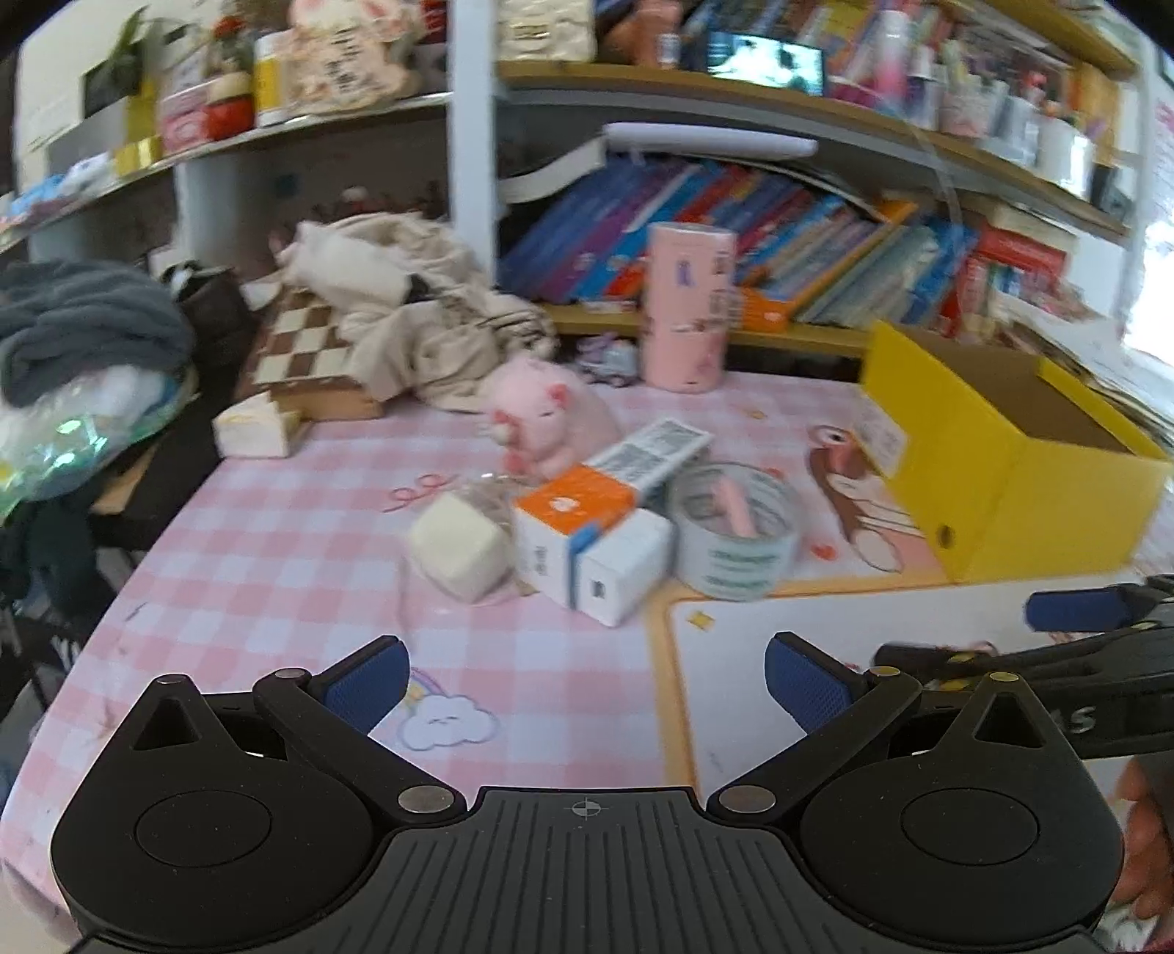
How far does the orange-and-white box lie from the point of view of this shot? In millimeters, please. No need to be exact. Answer "null" if you can't see it.

279 millimetres

Point to a cream cube. Answer "null" if you can't see it.

456,547

Where in the image do you see a pink cylinder, and how far from the camera (in millimeters)? Answer "null" if you can't see it.

686,304, 486 millimetres

Find a white charger block and give the pixel. Answer "null" if you can't see it.

624,565

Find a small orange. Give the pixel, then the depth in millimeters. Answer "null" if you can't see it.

null

